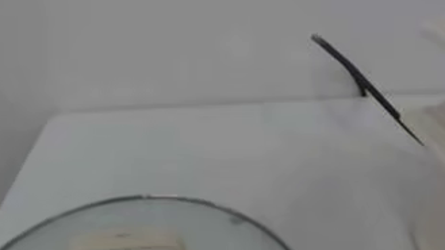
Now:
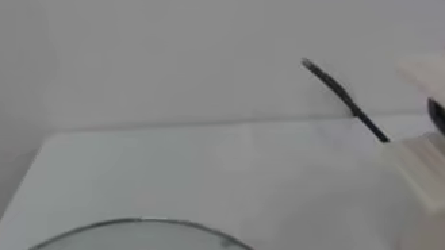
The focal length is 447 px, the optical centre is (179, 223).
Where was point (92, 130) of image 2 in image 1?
[96, 110]
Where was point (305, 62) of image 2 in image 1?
[314, 37]
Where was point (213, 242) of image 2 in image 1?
[223, 219]
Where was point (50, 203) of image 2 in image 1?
[55, 181]
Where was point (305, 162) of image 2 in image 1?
[314, 141]
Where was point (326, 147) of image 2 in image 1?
[336, 127]
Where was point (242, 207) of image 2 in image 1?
[251, 185]
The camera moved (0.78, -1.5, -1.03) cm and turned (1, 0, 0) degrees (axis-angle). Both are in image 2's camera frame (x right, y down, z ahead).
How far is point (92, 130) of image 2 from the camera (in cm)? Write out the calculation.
Match in image 1: (96, 110)
Lens distortion: small
Without the rotation = (96, 110) rotated by (-1, 0, 0) degrees = (96, 118)
Disparity in y = 118 - 130 = -12 px
Pixels from centre = 118 - 223 = -105 px
Depth = (focal length * move down - pixels from centre * move ahead) / disparity = (447 * (-1.5) - (-105) * (-1.03)) / (-12) = (-670.5 - 108.15) / (-12) = -778.65 / (-12) = 64.9 cm
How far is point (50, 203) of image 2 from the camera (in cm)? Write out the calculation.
Match in image 1: (55, 181)
Lens distortion: small
Without the rotation = (55, 181) rotated by (-1, 0, 0) degrees = (55, 189)
Disparity in y = 189 - 203 = -14 px
Pixels from centre = 189 - 223 = -34 px
Depth = (focal length * move down - pixels from centre * move ahead) / disparity = (447 * (-1.5) - (-34) * (-1.03)) / (-14) = (-670.5 - 35.02) / (-14) = -705.52 / (-14) = 50.4 cm
